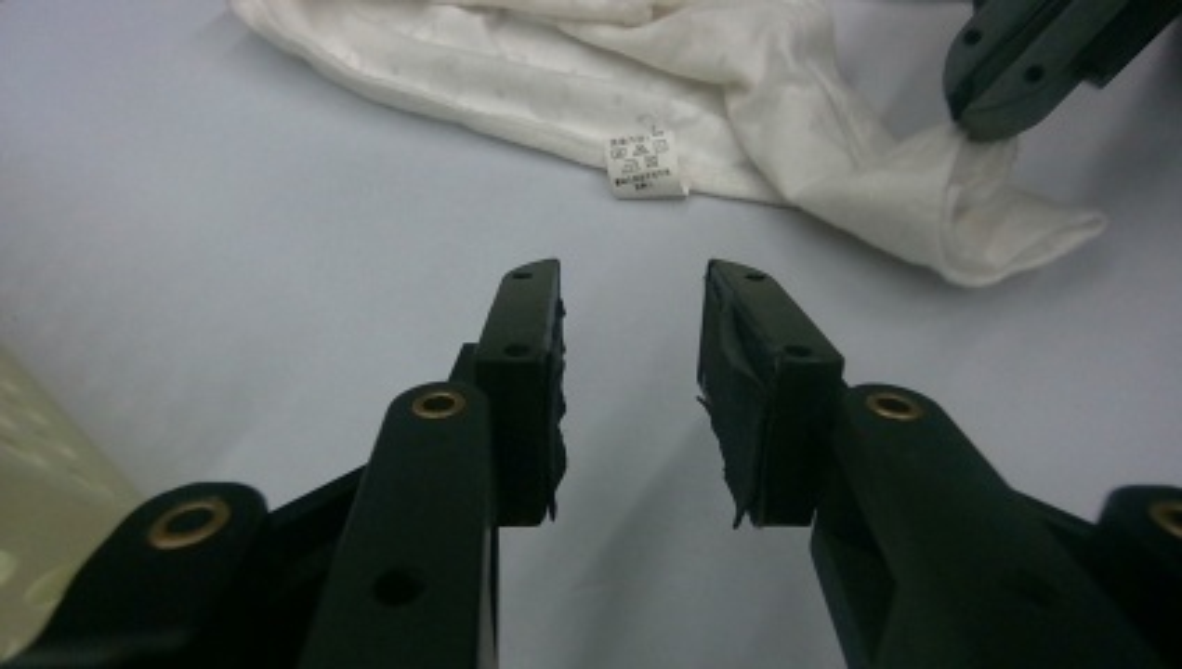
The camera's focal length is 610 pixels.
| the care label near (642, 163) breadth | 2 cm |
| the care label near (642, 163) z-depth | 18 cm |
